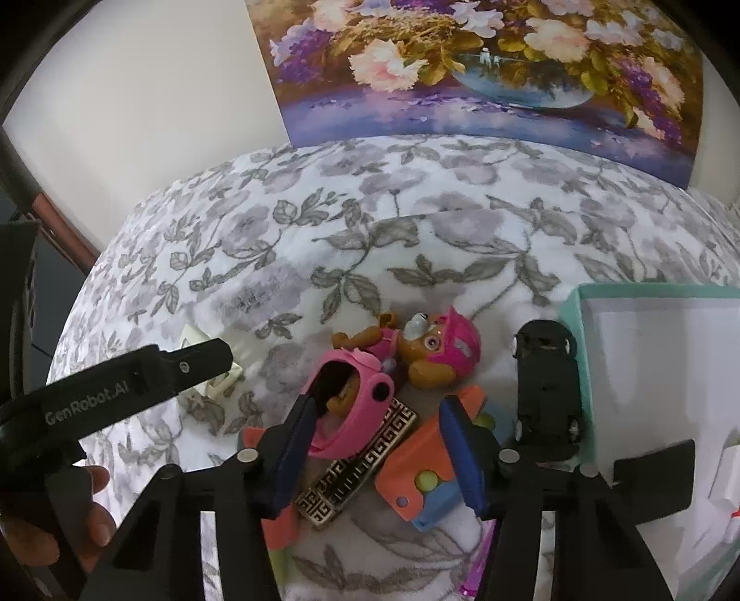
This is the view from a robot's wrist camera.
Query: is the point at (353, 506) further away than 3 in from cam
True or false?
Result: True.
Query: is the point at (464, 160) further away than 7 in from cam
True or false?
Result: True.
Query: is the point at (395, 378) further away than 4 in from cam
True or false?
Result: True.
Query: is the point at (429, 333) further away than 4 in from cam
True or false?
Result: True.
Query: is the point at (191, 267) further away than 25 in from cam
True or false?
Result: False.
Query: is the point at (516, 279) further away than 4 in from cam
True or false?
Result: True.
